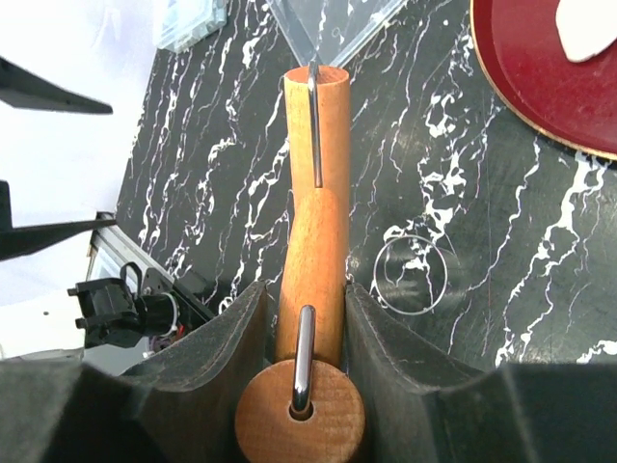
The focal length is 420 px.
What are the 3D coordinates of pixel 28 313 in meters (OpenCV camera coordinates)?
(-0.329, 0.096, 0.487)

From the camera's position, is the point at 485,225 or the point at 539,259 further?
the point at 485,225

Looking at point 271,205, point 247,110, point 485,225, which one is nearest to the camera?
point 485,225

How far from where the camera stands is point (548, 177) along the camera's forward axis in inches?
13.02

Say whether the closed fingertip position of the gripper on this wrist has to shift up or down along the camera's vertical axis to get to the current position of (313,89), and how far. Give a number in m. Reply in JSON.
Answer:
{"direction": "up", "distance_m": 0.080}

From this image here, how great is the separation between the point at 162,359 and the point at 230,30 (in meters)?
0.62

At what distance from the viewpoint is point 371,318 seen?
0.10 meters

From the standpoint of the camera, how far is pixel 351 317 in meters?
0.11

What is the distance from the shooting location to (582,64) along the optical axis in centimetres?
31.7

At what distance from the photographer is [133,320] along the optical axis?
21.54 inches

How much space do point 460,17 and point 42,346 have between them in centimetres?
57.5

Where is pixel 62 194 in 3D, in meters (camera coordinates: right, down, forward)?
(-0.445, -0.067, 0.754)

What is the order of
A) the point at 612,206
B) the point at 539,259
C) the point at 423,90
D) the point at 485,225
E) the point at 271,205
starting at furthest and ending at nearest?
the point at 271,205, the point at 423,90, the point at 485,225, the point at 539,259, the point at 612,206

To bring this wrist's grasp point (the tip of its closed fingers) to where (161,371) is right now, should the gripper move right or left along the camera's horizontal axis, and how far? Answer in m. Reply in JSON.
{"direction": "left", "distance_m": 0.019}

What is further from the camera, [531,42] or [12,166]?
[12,166]

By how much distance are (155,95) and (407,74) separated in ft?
1.61

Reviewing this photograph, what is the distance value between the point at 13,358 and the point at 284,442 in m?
0.52

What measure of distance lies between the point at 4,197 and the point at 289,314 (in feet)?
1.01

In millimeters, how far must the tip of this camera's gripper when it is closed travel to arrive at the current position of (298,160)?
71

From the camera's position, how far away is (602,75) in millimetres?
309

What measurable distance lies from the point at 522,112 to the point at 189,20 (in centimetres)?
53.3

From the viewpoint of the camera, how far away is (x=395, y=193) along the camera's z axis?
16.43 inches

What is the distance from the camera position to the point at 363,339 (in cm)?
9.5

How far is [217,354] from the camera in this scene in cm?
8.2

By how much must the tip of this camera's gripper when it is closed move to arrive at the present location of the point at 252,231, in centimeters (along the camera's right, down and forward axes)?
(-6.7, -1.8, 39.8)

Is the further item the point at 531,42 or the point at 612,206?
the point at 531,42

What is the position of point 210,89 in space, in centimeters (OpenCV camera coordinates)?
(-14.8, -21.4, 63.2)
